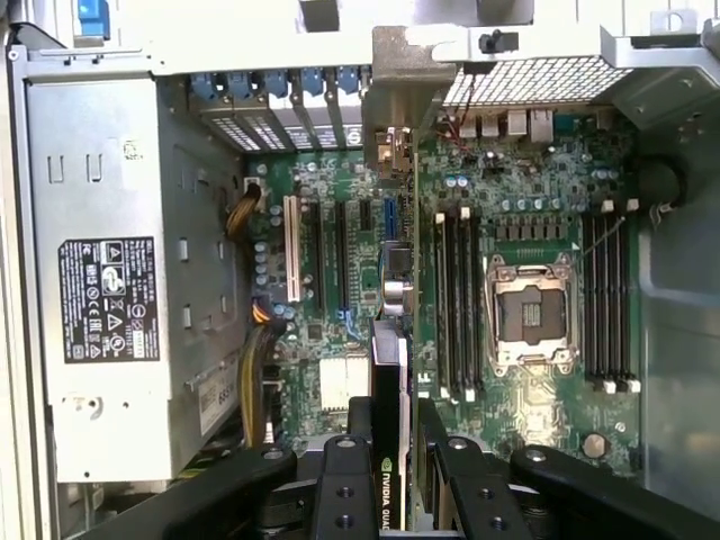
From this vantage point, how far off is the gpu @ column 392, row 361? 14.3 cm
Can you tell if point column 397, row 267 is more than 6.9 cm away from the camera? Yes
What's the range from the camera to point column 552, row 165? 36.6 cm
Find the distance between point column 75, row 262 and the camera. 22.7 cm
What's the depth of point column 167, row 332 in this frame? 23.1 cm
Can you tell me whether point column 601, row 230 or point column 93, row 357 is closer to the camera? Point column 93, row 357
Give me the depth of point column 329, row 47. 21.6 cm
